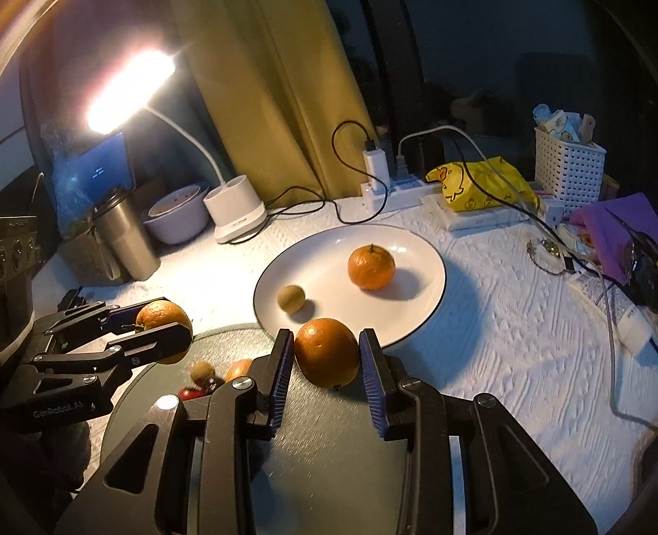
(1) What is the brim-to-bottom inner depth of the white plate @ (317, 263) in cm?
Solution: ~2.2 cm
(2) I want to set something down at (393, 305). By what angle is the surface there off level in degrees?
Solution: ~3°
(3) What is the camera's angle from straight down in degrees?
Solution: ~53°
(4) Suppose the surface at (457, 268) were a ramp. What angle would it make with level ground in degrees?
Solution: ~0°
